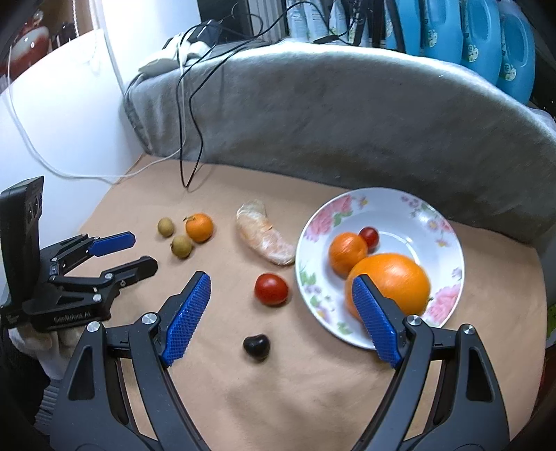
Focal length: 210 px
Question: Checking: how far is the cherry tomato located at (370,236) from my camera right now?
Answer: 206 millimeters

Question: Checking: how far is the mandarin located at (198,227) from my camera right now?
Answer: 247 millimeters

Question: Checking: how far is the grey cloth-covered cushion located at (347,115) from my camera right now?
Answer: 208 millimeters

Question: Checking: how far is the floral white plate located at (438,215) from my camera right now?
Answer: 194 millimeters

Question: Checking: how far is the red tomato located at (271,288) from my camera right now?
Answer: 187 millimeters

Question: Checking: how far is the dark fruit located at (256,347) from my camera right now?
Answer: 158 millimeters

